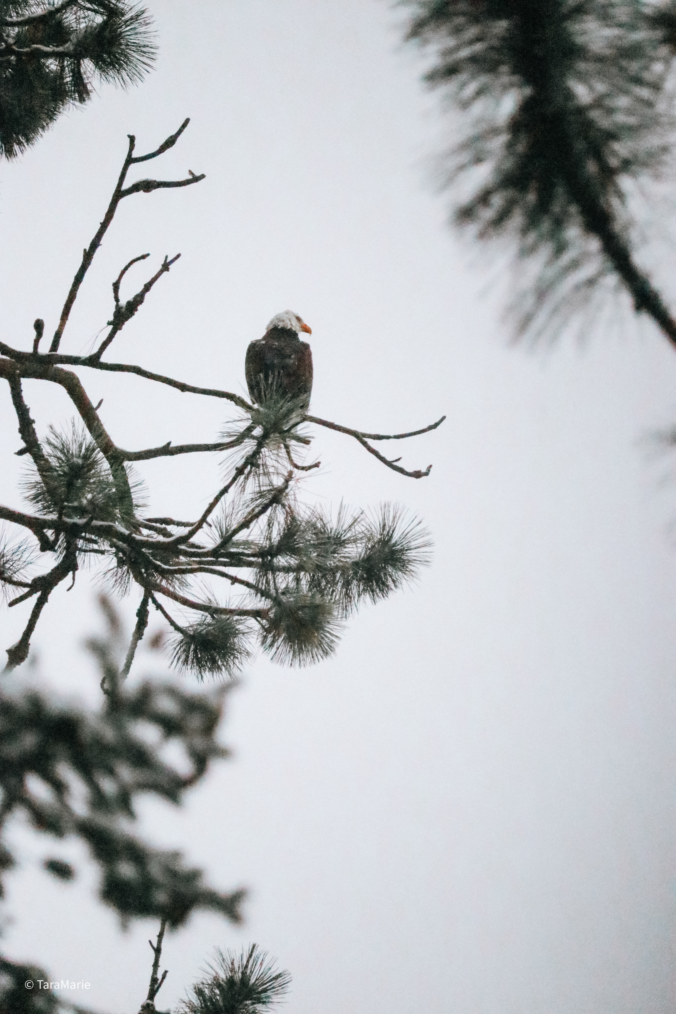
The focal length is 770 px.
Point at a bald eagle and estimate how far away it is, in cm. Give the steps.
Pixel: (280, 360)
Edges: (261, 403), (290, 310)
Span in the image = √((290 - 261)² + (403 - 310)²) = 97 px
Physical span ≈ 61.0 cm
Distance = focal length × physical span / span in the image = 770 × 61.0 / 97 = 484.2 cm
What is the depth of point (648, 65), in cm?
134.1
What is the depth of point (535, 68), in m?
1.315
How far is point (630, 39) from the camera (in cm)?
133.3
